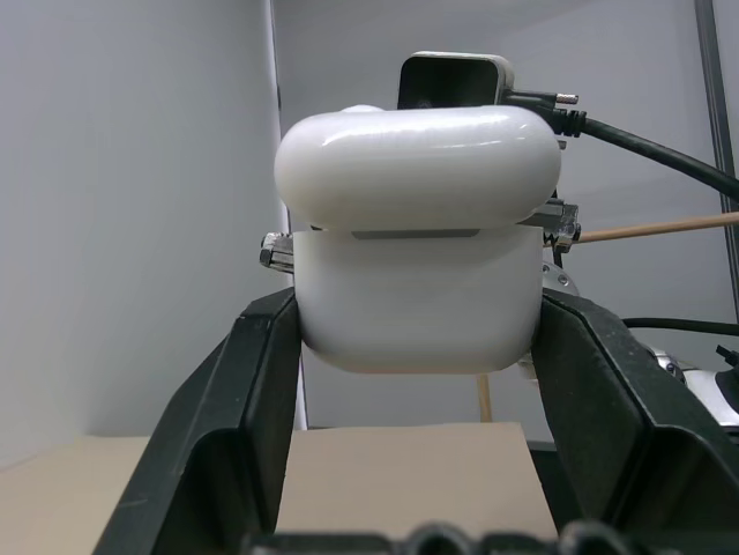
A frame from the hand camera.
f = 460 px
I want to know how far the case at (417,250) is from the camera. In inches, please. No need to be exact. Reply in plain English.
In this image, the depth of the case at (417,250) is roughly 3 in.
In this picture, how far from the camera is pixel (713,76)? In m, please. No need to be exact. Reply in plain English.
The depth of pixel (713,76) is 0.98 m.
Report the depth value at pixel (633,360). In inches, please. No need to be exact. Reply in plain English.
The depth of pixel (633,360) is 3 in.
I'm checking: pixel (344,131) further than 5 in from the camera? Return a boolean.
false
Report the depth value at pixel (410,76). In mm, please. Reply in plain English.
Relative to the camera, pixel (410,76) sits at a depth of 186 mm.
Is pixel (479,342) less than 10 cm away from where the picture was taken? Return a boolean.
true
